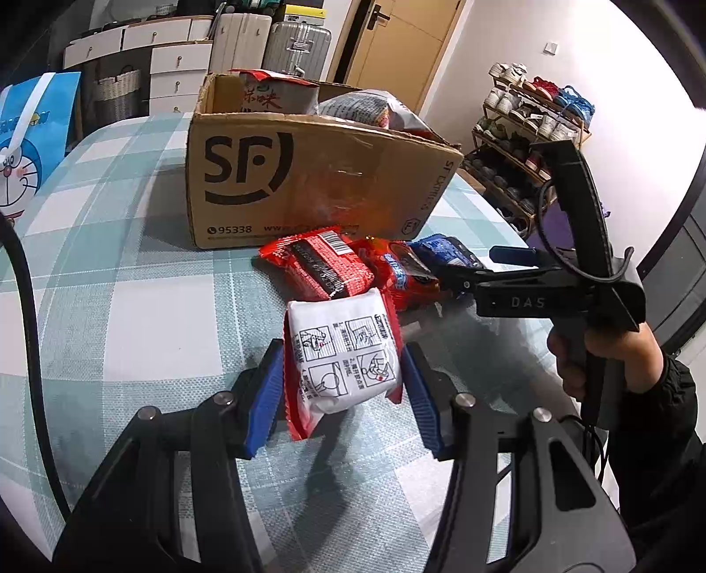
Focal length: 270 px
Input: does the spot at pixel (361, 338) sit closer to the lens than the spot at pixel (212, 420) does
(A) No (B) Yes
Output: A
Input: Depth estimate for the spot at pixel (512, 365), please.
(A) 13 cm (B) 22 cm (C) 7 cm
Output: B
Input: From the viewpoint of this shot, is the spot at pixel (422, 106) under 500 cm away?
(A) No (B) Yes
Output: B
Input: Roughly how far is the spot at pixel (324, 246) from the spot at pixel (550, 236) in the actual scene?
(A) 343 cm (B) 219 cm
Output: B
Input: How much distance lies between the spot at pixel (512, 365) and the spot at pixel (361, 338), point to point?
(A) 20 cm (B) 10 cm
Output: A
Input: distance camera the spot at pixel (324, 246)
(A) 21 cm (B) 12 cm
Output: A
